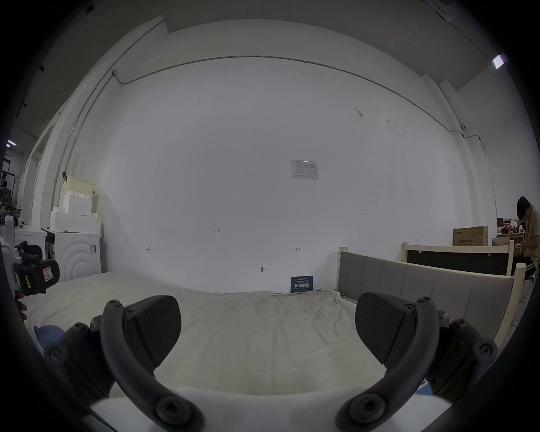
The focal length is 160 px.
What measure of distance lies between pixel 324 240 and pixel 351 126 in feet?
3.94

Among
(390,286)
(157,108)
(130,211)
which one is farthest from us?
(157,108)

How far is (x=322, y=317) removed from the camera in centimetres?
67.4

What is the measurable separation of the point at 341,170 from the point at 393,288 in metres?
1.05

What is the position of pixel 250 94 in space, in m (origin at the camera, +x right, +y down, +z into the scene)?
(-0.197, -1.232, 1.300)

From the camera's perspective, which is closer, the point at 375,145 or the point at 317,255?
the point at 317,255

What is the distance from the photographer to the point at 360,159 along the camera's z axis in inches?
51.72

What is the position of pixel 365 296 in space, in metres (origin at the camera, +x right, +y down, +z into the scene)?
(0.058, 0.049, 0.078)

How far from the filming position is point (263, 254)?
3.807ft

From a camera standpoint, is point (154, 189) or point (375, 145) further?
point (375, 145)

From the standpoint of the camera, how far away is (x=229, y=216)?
3.838ft

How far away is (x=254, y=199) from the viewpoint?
3.928 feet

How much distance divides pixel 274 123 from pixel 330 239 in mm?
1116

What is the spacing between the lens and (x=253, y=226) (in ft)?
3.86

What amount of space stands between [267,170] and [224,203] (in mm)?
420

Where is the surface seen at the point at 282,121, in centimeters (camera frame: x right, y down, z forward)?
(11.4, -86.3, 128.8)

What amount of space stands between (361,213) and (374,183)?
352mm

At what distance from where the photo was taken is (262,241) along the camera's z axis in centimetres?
117.0

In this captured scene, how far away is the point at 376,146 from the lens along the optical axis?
53.20 inches

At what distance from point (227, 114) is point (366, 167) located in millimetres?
1399

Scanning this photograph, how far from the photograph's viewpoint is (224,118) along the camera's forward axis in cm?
125.0

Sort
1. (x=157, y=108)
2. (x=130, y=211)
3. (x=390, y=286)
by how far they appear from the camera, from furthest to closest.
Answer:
(x=157, y=108) → (x=130, y=211) → (x=390, y=286)
